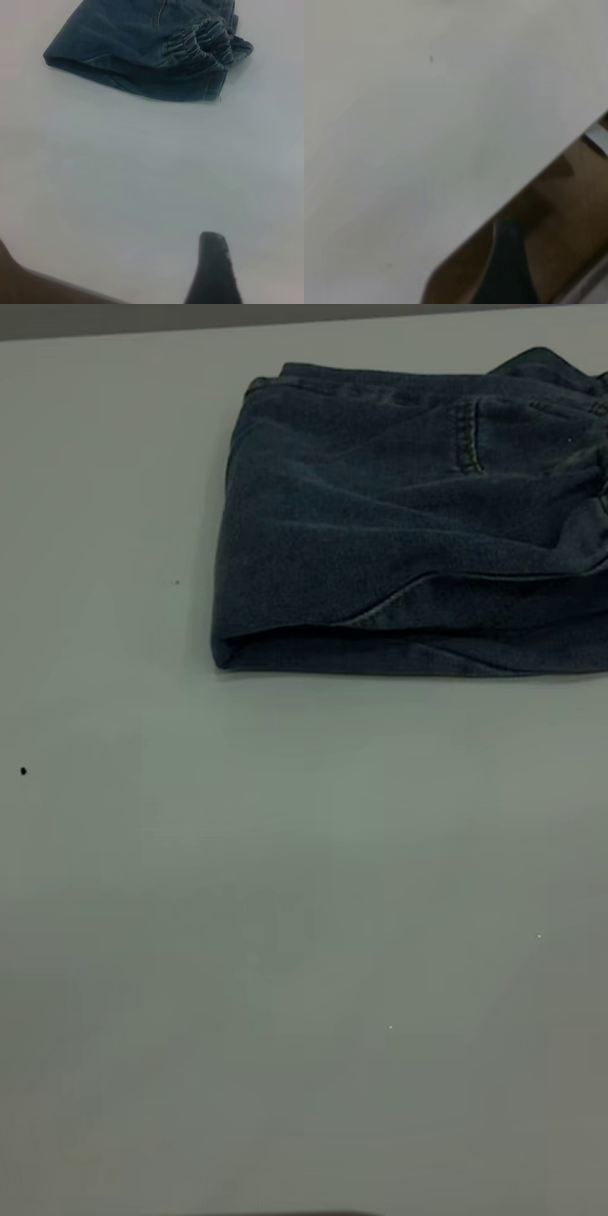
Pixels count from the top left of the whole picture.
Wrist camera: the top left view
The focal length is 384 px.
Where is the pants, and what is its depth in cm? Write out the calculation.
Location: (131, 44)
Opposite edges: (45, 51), (252, 51)
Apparent size = 252 - 45 = 207 px
Physical size: about 29.2 cm
Depth = focal length * physical size / apparent size = 384 * 29.2 / 207 = 54.2 cm
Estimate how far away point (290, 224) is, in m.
0.437
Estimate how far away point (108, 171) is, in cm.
47.2
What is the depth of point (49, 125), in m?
0.510
